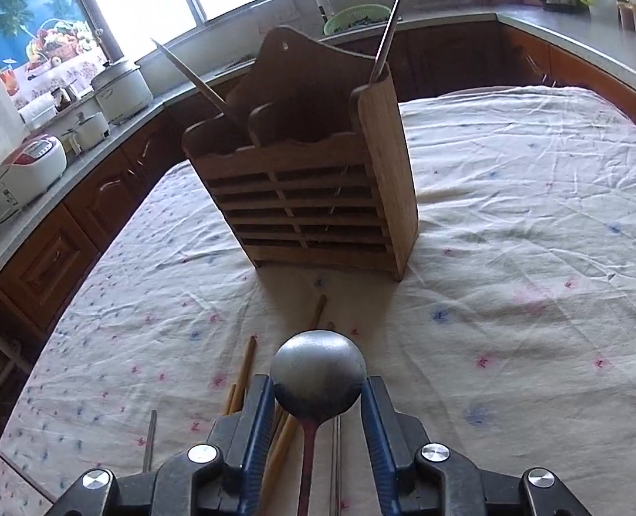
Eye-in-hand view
Q: Measure how far the wooden utensil holder near (307, 171) and point (62, 236) are from each other. I need it in millimetres. Number only.
A: 1086
Q: please estimate depth for the wooden utensil holder near (307, 171)
I need it in millimetres. Number only.
A: 229
Q: Which one is farther, camera-wise: the floral tablecloth near (541, 241) or the metal spoon near (319, 370)?
A: floral tablecloth
Q: How far is the rice cooker near (30, 165) from where the picture was taken (millimetres)? Number only.
A: 955
Q: What's the distance from my viewpoint to point (295, 78) (millimetres)? Number only.
A: 246
Q: What depth does the camera see point (62, 236) at (millimetres)? Number only.
A: 951
Q: what is distance of point (47, 416) to the camera
I need it in millimetres. Number only.
A: 271
Q: Q: distance between the metal spoon near (319, 370) and the floral tablecloth near (541, 241) (millimetres)? Number only.
A: 220
